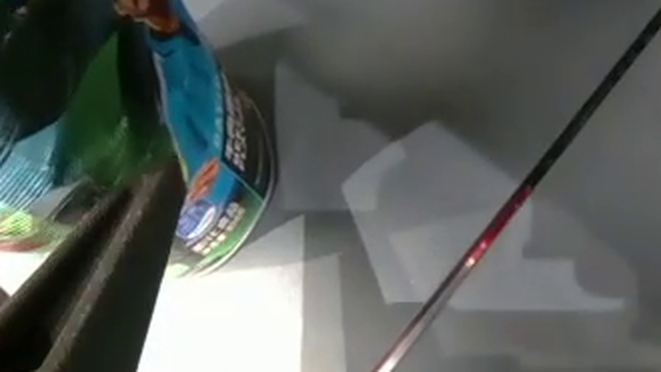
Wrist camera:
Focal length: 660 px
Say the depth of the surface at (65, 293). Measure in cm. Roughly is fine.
9 cm
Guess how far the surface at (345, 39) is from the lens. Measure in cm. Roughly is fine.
23 cm
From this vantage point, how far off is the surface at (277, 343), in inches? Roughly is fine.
8 in
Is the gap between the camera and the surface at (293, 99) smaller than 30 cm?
yes
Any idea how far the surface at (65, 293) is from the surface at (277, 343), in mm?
114 mm
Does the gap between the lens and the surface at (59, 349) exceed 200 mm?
no
